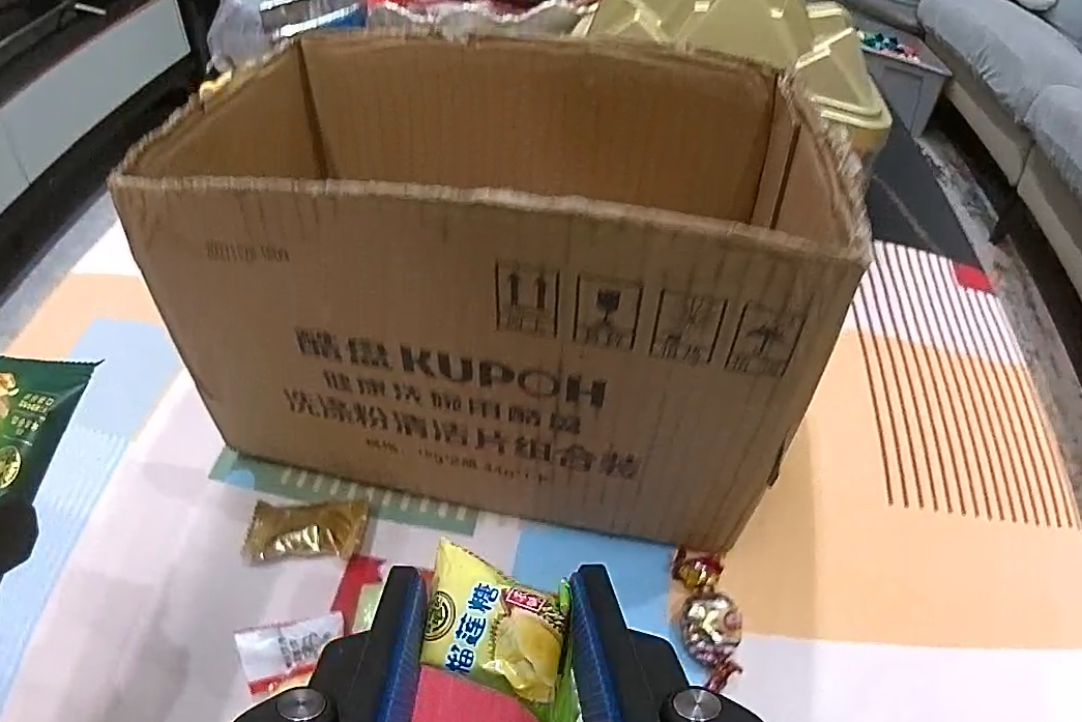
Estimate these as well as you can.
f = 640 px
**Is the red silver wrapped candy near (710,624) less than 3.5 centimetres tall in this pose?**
yes

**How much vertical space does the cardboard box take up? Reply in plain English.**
It stands 15 centimetres high.

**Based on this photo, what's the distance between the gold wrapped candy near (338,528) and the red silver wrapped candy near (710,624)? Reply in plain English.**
About 15 centimetres, straight-line.

